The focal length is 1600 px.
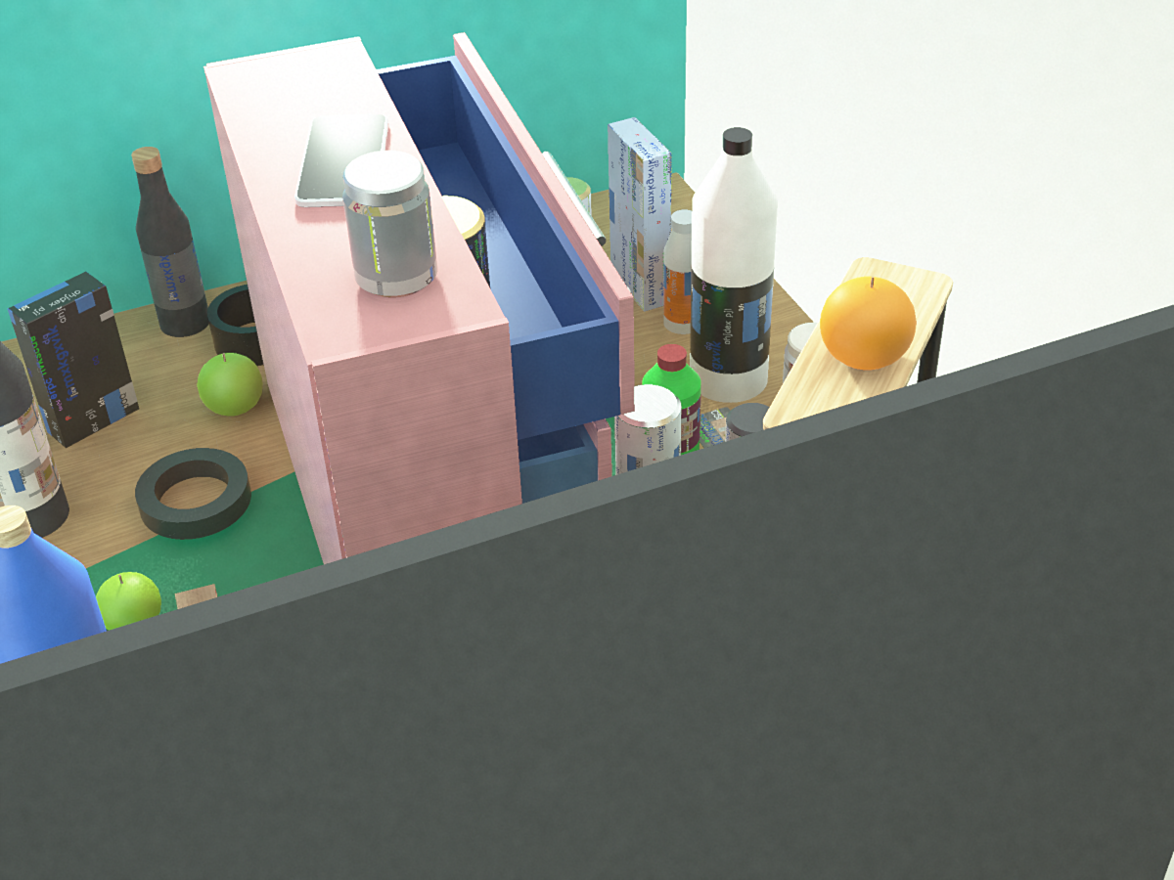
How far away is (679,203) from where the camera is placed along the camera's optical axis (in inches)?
82.20

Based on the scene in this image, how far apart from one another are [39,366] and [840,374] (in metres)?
0.849

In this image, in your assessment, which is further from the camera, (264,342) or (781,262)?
(781,262)

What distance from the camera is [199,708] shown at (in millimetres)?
882

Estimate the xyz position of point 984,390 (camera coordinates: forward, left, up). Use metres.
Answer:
(0.988, -0.245, 0.030)

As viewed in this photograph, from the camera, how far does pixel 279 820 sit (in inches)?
38.03

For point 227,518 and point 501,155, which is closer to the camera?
point 501,155

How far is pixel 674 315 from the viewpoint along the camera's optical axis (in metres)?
1.858

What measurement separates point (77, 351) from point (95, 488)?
14.6 cm

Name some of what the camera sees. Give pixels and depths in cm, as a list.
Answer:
- jar (389, 224): 120.8 cm
- box (639, 208): 182.6 cm

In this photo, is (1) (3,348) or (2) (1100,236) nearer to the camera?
(1) (3,348)

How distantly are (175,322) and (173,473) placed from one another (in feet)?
0.872

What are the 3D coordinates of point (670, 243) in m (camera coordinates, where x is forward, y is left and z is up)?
(1.808, -0.094, 0.222)

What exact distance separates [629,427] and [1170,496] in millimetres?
570

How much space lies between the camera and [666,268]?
5.991 feet

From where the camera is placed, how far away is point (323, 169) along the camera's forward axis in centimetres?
139.4

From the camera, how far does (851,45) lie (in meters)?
4.030

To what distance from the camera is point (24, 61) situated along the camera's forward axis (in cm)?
171.0
